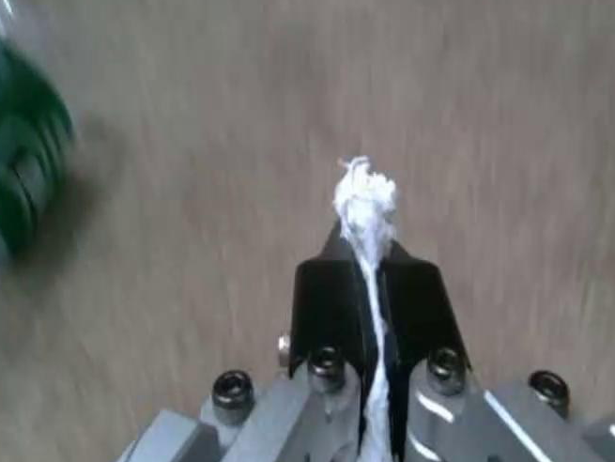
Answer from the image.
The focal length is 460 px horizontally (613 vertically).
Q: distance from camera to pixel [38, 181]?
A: Looks like 22.0 centimetres.
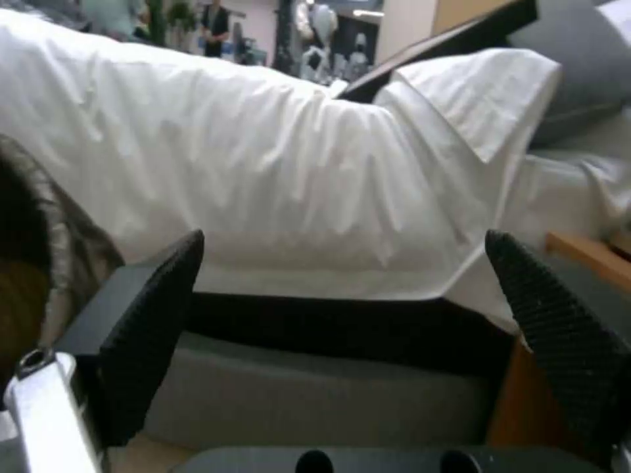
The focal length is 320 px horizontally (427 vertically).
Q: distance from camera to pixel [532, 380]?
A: Looks like 59.5 centimetres.
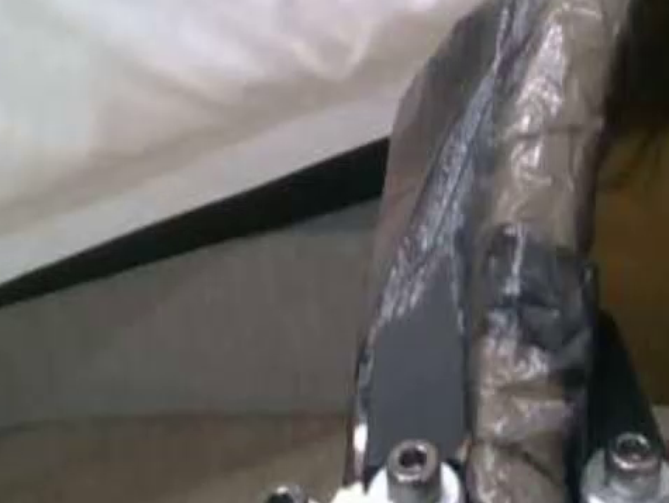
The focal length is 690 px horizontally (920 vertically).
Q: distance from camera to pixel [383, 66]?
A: Looks like 44.8 centimetres.
